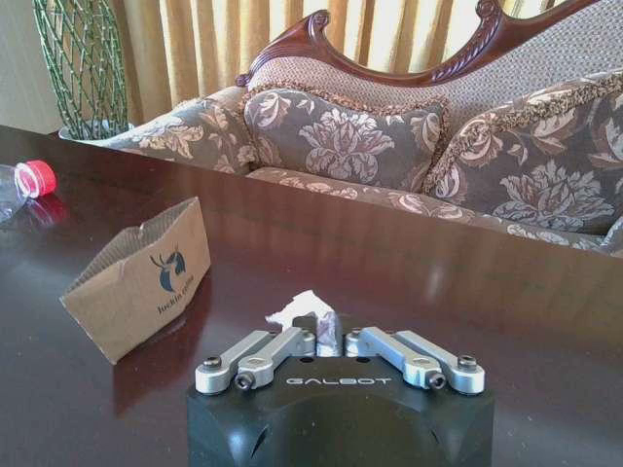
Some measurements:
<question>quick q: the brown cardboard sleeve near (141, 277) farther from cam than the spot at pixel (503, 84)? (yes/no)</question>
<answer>no</answer>
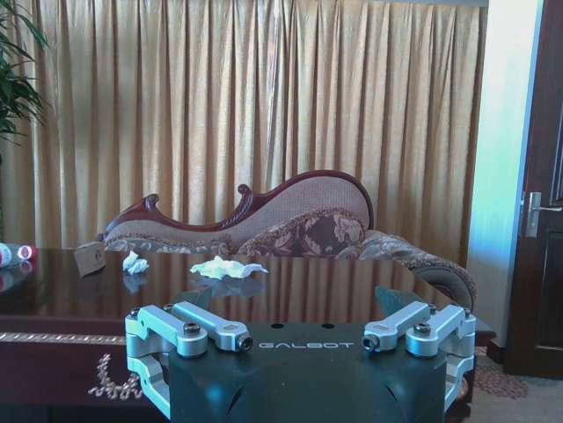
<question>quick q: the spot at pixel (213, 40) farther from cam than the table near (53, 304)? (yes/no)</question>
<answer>yes</answer>
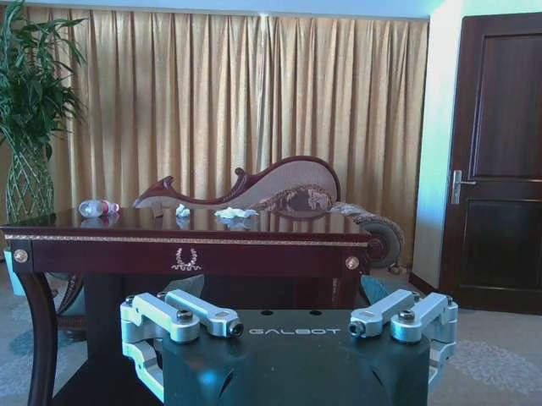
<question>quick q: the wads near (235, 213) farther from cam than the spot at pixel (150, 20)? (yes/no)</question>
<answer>no</answer>
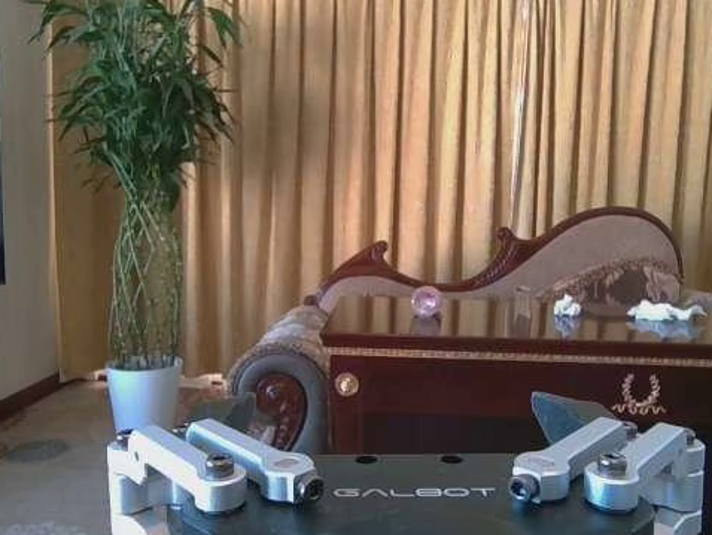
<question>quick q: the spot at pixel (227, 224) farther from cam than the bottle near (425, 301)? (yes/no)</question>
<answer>yes</answer>
